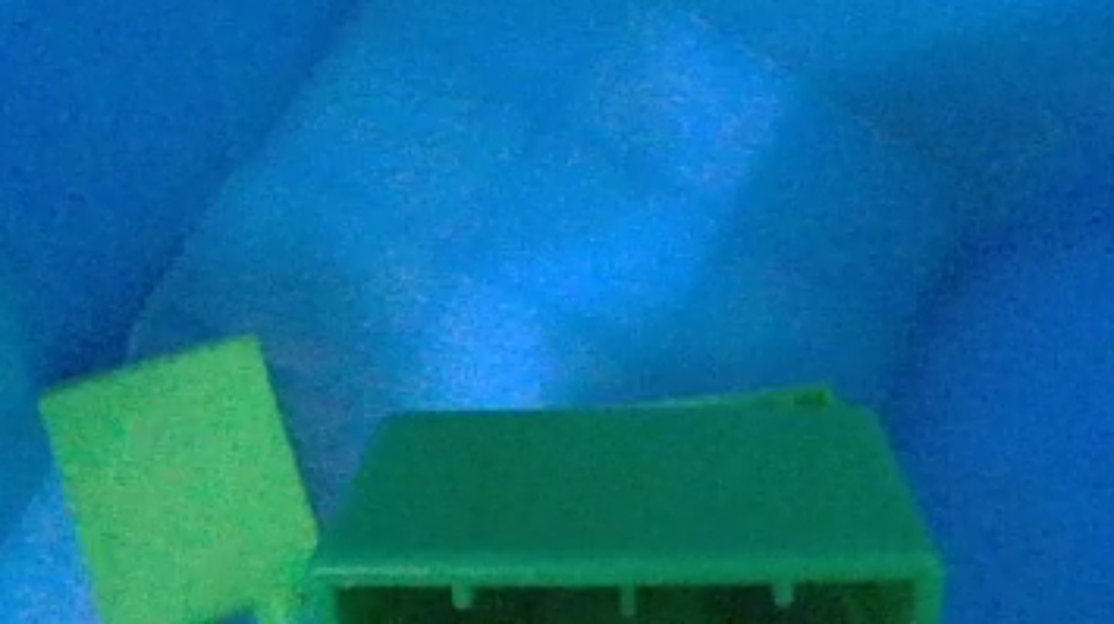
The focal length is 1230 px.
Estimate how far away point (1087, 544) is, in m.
0.15
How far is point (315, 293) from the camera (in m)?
0.22
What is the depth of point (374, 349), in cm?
21.8
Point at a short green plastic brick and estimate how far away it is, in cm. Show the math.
Position in the image: (186, 497)
Edge pixels: (80, 538), (297, 476)
Span in pixels = √((297 − 80)² + (538 − 476)²) = 226 px
Real span ≈ 3.1 cm
Distance = focal length × real span ÷ span in pixels = 1230 × 3.1 ÷ 226 = 16.9 cm
